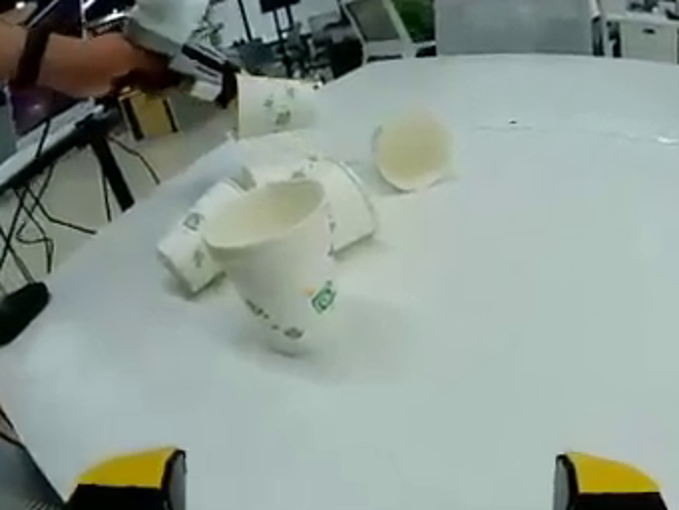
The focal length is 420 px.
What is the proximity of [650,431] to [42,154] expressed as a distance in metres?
0.752

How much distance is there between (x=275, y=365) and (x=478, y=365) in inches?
4.92

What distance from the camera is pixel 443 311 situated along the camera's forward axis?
0.264 meters

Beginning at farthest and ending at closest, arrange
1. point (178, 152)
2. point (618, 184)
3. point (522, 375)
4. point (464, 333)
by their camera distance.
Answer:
point (178, 152) → point (618, 184) → point (464, 333) → point (522, 375)

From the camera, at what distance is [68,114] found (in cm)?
59.2

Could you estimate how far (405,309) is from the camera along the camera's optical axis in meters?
0.276

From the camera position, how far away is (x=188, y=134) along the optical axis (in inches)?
174.33

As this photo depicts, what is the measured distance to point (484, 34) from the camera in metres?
0.993

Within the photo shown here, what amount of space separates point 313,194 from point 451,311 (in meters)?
0.114

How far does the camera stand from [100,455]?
8.71 inches

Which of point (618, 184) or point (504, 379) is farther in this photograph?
point (618, 184)

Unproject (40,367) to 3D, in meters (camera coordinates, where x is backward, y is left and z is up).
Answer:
(-0.313, 0.283, -0.105)

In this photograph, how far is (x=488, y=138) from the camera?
49.3 cm

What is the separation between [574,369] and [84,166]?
562.0cm

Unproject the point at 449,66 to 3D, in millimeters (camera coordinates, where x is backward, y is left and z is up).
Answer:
(-936, -264, 464)

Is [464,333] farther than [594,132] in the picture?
No

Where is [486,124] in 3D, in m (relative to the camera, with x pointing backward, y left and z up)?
(-0.533, -0.201, 0.180)

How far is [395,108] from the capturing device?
27.06 inches

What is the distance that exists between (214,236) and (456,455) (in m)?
0.178

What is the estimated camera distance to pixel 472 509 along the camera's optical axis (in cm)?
15.5

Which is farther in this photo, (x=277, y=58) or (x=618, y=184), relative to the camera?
(x=277, y=58)

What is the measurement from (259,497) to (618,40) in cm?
284.6

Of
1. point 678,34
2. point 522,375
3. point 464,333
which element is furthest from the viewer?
point 678,34
